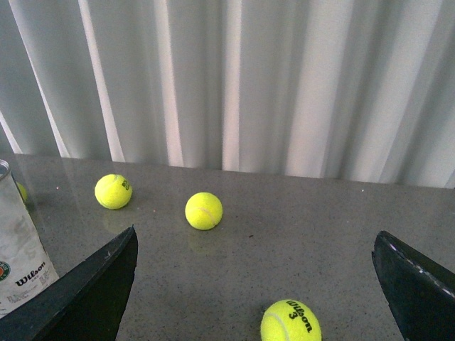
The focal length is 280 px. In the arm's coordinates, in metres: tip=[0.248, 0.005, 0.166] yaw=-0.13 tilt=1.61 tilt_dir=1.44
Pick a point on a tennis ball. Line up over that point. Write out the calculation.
Tennis ball: at (288, 320)
Going straight down, the gripper lands: below the image
Offset right in the image ≈ 0.053 m
Offset up in the image ≈ 0.117 m
Image right, in the arm's axes = (cos(yaw), sin(yaw)) = (cos(-0.13), sin(-0.13)) = (0.992, -0.130)
Image up, in the arm's axes = (-sin(yaw), cos(yaw)) = (0.130, 0.992)
Move = offset right · image right + offset up · image up = 0.053 · (0.992, -0.130) + 0.117 · (0.130, 0.992) = (0.068, 0.109) m
Goal = tip + move = (0.248, 0.005) + (0.068, 0.109) = (0.316, 0.114) m
Length of the move = √(0.068² + 0.109²) = 0.128 m
Already lined up (within 0.02 m)? 0.128 ≥ 0.02, so no
